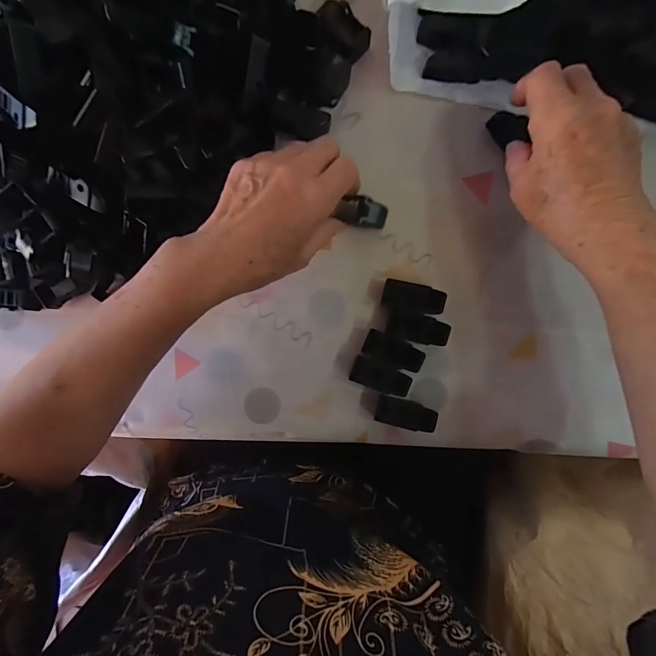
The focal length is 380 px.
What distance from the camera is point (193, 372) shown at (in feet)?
1.09

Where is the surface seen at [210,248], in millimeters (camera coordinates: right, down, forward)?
(-77, -51, 247)

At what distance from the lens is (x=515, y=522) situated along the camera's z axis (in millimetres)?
398

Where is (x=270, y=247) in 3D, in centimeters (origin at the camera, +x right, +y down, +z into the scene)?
(-4.0, -5.3, 25.8)

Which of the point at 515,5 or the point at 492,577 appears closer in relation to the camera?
the point at 515,5

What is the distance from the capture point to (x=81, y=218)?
297 mm

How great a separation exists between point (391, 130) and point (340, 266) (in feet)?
0.40

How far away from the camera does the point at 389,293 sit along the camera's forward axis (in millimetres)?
321

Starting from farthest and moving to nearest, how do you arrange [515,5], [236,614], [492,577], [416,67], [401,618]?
[492,577]
[416,67]
[515,5]
[401,618]
[236,614]

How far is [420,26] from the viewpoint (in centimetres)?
33.6

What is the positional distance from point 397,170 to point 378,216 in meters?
0.05

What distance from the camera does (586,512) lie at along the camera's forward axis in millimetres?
374

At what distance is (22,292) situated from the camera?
31.4 cm

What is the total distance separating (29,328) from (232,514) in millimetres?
256

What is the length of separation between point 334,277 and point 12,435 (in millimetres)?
255

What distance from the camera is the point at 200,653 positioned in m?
0.18

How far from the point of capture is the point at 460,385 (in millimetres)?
334

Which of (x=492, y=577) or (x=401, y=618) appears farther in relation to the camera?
(x=492, y=577)

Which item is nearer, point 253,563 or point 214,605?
point 214,605

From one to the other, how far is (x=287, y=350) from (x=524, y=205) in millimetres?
211

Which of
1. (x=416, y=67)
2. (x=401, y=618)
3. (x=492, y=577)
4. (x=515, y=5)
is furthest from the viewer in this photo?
(x=492, y=577)

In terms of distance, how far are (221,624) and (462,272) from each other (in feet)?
1.01

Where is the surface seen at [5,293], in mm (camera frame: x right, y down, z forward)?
(-276, -29, 309)
